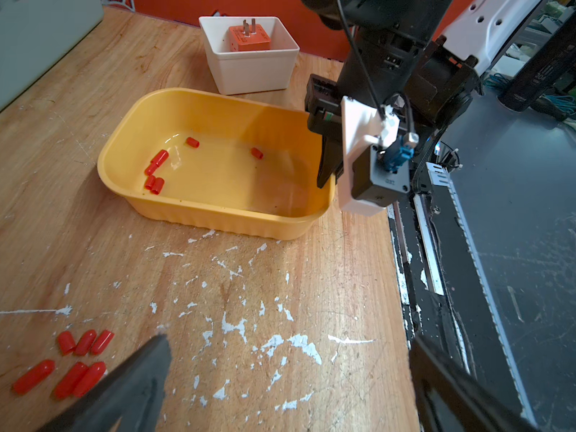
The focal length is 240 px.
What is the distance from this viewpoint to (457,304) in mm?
302

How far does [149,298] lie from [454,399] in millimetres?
256

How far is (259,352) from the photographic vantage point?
238 mm

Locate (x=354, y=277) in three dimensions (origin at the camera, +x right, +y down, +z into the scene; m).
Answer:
(0.081, 0.069, 0.295)

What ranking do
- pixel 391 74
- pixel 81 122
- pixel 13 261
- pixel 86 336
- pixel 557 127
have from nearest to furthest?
pixel 391 74 → pixel 86 336 → pixel 13 261 → pixel 81 122 → pixel 557 127

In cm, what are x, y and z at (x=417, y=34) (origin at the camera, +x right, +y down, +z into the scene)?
(9.4, -12.5, 17.4)

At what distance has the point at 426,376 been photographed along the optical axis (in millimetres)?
84

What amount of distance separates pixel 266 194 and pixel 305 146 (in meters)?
0.091

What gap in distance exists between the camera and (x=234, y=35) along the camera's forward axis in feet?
1.332

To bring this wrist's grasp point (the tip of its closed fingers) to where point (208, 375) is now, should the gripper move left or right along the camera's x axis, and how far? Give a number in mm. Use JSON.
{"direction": "left", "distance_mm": 71}

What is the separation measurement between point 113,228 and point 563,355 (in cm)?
54.0

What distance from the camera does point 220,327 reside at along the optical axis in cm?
24.3

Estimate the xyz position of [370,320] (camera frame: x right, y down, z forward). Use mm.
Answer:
(92, 109, 273)

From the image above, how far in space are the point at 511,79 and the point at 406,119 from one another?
25.35 inches

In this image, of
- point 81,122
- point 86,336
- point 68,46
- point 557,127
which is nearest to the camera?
point 86,336

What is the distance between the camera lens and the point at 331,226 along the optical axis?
32.5cm

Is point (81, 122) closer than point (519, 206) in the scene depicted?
Yes

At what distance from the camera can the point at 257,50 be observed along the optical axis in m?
0.378

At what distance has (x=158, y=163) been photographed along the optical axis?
31.7cm

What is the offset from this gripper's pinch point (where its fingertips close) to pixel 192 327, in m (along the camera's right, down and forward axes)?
(-0.092, 0.054, 0.142)

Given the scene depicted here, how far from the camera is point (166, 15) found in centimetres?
57.2

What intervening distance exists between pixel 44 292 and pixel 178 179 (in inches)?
6.55

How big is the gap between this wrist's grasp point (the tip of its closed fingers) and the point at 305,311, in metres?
0.177

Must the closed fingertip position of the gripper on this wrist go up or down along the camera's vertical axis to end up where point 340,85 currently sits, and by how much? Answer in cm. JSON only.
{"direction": "up", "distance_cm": 16.2}

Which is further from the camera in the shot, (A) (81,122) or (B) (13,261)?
(A) (81,122)

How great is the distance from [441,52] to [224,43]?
0.357 meters

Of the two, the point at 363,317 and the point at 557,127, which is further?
the point at 557,127
